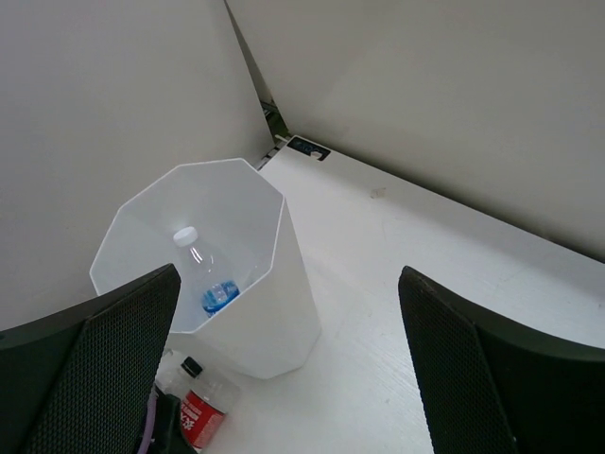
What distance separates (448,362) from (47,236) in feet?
2.33

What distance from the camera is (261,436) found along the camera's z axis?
0.52m

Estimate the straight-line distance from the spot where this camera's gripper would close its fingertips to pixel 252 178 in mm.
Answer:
287

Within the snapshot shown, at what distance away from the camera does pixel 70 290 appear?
0.71m

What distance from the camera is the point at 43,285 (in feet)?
2.17

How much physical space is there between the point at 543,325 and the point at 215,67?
0.69m

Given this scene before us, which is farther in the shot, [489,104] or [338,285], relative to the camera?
[338,285]

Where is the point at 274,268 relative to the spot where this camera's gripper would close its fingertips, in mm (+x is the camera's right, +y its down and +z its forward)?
(-19, 16, 189)

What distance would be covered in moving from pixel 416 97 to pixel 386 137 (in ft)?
0.41

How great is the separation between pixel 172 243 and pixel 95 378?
417mm

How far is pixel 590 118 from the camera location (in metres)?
0.39

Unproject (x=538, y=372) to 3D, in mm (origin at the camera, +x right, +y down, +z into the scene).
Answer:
(39, 23, 61)

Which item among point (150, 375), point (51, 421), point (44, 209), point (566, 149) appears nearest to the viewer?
point (51, 421)

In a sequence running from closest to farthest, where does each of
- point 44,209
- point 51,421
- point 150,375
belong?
point 51,421 < point 150,375 < point 44,209

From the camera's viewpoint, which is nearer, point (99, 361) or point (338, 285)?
point (99, 361)

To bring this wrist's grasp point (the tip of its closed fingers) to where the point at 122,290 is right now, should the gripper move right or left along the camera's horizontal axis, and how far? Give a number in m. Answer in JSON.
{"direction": "left", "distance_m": 0.049}

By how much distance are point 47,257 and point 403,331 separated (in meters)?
0.62

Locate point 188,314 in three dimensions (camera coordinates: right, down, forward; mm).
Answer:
(-162, 116, 525)

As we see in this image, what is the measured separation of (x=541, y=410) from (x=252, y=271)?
0.53 meters

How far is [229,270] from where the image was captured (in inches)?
21.67

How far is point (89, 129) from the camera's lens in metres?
0.59

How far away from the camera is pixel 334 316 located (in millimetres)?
596

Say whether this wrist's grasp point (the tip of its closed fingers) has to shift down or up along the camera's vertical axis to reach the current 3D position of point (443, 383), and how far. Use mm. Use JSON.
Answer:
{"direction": "down", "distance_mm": 25}

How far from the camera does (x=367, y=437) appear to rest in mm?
489

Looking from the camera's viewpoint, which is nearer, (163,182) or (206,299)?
(163,182)

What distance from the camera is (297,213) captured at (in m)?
0.73

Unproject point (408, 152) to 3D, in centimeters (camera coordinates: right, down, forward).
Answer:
(18.7, -14.1, 65.1)
